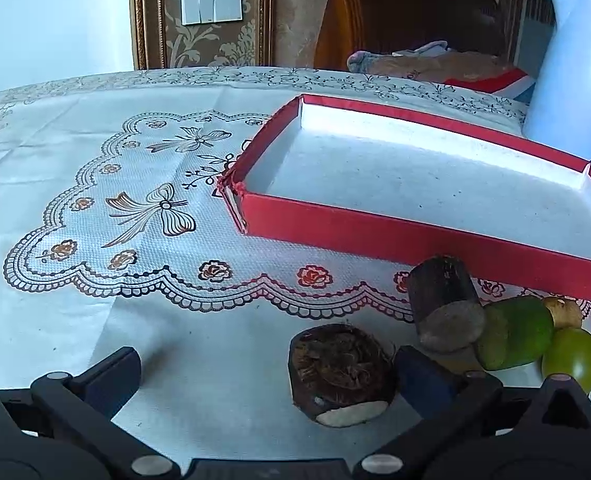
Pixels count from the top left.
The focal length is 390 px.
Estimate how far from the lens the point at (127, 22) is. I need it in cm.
About 71.3 centimetres.
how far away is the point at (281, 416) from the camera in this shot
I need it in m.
About 0.140 metres.
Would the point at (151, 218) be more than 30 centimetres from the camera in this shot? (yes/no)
No.
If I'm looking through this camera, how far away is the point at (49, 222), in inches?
About 9.0 inches.
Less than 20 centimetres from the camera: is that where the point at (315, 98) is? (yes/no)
No.
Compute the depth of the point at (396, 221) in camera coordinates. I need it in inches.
About 7.7 inches.
